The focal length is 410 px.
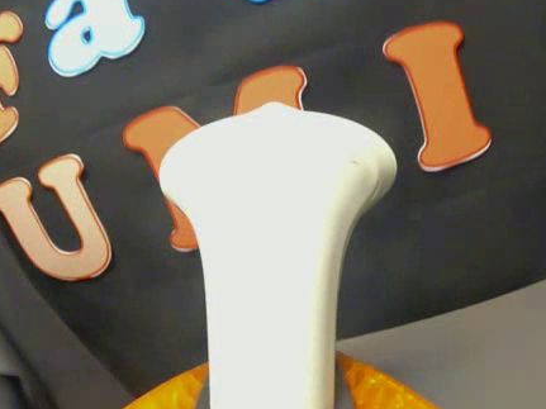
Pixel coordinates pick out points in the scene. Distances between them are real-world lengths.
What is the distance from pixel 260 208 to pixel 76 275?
100.9 cm

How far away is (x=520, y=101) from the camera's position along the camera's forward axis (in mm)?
741

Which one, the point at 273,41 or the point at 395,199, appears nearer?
the point at 273,41

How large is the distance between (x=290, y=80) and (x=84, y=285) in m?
0.771

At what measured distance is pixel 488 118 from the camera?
2.502 feet

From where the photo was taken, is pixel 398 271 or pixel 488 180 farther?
pixel 398 271

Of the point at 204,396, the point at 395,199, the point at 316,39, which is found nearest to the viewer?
the point at 204,396

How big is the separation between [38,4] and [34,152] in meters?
0.416

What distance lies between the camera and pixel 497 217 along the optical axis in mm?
828

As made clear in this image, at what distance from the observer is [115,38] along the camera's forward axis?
0.777 m

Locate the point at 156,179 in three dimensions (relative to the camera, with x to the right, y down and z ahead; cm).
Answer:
(-25.2, -6.2, 87.2)

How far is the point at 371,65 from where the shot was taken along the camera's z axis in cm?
75.4

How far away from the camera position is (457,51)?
72.4 cm

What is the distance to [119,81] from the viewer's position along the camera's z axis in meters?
0.805

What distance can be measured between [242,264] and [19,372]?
18.7cm

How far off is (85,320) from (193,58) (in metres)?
0.836

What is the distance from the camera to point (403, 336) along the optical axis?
39.4 cm

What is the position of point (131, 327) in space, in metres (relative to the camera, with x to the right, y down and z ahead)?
(-0.378, 0.378, 1.021)

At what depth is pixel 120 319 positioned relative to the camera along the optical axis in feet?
3.330

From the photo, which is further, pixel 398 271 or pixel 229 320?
pixel 398 271

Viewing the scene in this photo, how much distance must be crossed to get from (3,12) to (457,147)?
1.137 meters

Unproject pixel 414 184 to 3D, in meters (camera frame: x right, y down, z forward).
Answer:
(0.294, -0.047, 0.825)

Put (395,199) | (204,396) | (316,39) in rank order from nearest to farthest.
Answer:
(204,396)
(316,39)
(395,199)
